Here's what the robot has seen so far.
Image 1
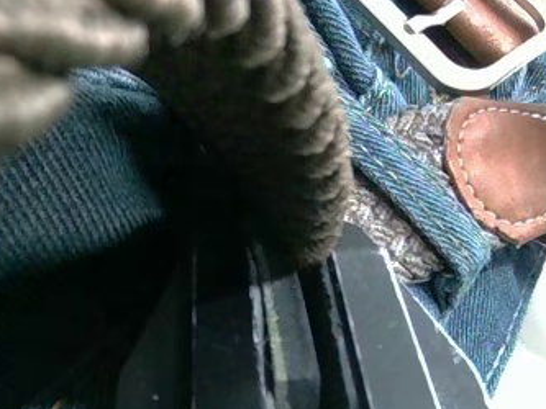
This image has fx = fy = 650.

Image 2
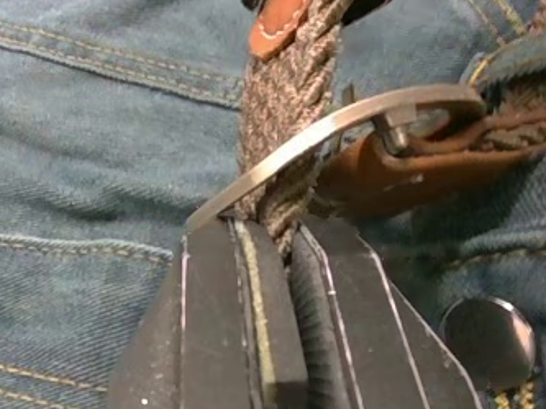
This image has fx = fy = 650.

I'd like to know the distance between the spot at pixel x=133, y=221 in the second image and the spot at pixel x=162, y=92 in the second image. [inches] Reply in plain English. Approximately 2.1 inches.
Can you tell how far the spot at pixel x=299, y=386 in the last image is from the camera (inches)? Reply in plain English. Approximately 2.4 inches.
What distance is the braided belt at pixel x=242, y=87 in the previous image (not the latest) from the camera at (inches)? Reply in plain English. About 2.3 inches.
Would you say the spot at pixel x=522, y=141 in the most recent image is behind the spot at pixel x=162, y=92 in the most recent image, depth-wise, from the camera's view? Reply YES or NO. NO
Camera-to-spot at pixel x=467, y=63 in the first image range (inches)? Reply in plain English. Looks like 5.8 inches.
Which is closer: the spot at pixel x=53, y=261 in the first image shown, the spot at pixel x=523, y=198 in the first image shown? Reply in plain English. It's the spot at pixel x=53, y=261 in the first image shown.
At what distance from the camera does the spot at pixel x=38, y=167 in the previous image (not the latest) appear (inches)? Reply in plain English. Estimated at 3.0 inches.
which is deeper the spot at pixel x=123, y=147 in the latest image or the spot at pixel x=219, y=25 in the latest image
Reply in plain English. I'd go with the spot at pixel x=219, y=25 in the latest image.
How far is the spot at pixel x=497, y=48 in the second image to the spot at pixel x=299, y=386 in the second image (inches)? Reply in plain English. Looks like 5.8 inches.
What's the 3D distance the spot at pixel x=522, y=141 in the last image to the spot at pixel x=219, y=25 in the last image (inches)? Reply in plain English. approx 5.2 inches
